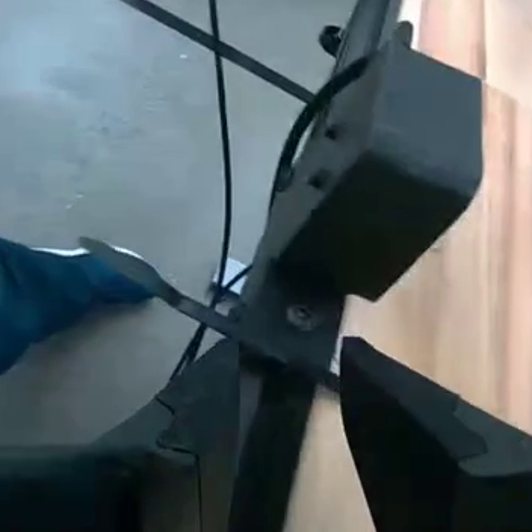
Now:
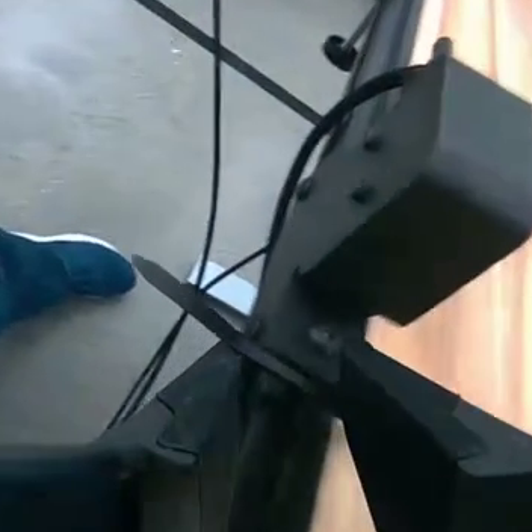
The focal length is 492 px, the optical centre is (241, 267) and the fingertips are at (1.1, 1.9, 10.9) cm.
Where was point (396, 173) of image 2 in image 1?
[345, 156]
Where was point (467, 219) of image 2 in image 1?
[412, 196]
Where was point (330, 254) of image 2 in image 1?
[295, 239]
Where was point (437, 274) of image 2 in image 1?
[396, 253]
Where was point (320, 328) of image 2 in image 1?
[296, 307]
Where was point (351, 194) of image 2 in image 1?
[310, 181]
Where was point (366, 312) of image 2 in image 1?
[339, 291]
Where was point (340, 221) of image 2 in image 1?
[305, 208]
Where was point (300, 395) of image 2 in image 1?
[281, 375]
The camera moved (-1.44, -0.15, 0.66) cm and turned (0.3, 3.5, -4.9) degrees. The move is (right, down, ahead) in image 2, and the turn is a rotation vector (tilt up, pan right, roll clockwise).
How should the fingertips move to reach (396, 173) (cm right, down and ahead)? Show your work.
Same point in image 1: (345, 156)
Lens distortion: small
Without the rotation = (345, 156) rotated by (-0.3, -3.5, 4.9) degrees = (323, 168)
Disparity in x = 323 - 396 = -73 px
Pixels from centre = 323 - 241 = 82 px
Depth = (focal length * move right - pixels from centre * move ahead) / disparity = (492 * (-1.44) - 82 * 0.66) / (-73) = (-708.48 - 54.12) / (-73) = -762.6 / (-73) = 10.4 cm
Right of the camera = (x - centre x) * depth / focal length = (396 - 241) * 10.4 / 492 = 3.3 cm
Down from the camera = (y - centre y) * depth / focal length = (173 - 267) * 10.4 / 492 = -2.0 cm
From the fingertips = (right, down, depth) - fingertips = (3.3, -2.0, 10.4) - (1.1, 1.9, 10.9) = (2.2, -3.9, -0.5) cm
Between the fingers? no
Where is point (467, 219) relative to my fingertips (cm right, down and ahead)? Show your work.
Same point in image 1: (412, 196)
Lens distortion: small
Without the rotation = (412, 196) rotated by (-0.3, -3.5, 4.9) degrees = (384, 213)
Disparity in x = 384 - 467 = -83 px
Pixels from centre = 384 - 241 = 143 px
Depth = (focal length * move right - pixels from centre * move ahead) / disparity = (492 * (-1.44) - 143 * 0.66) / (-83) = (-708.48 - 94.38) / (-83) = -802.86 / (-83) = 9.7 cm
Right of the camera = (x - centre x) * depth / focal length = (467 - 241) * 9.7 / 492 = 4.5 cm
Down from the camera = (y - centre y) * depth / focal length = (219 - 267) * 9.7 / 492 = -0.9 cm
From the fingertips = (right, down, depth) - fingertips = (4.5, -0.9, 9.7) - (1.1, 1.9, 10.9) = (3.4, -2.8, -1.2) cm
Between the fingers? no
